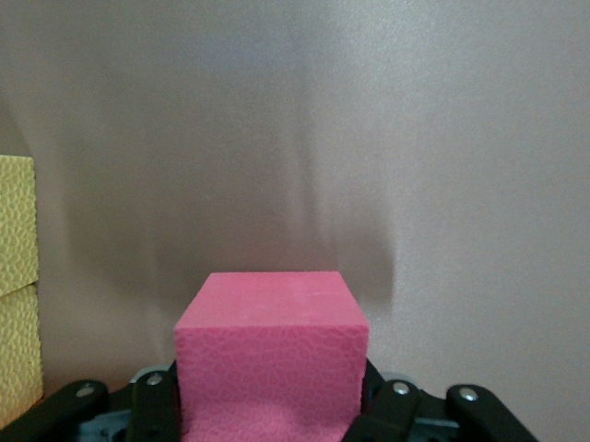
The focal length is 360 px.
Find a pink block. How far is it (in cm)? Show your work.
Pixel: (271, 344)
Edge pixels: (177, 356), (365, 356)
Size in the image = 365 − 177 = 188 px
True size ≈ 5.6 cm
Distance from the camera = focal length × true size ÷ size in the image = 360 × 5.6 ÷ 188 = 10.7 cm
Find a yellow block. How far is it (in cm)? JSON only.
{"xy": [21, 375], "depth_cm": 16.5}
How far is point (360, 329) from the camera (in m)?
0.11
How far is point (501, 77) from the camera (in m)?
0.15
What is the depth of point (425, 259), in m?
0.17
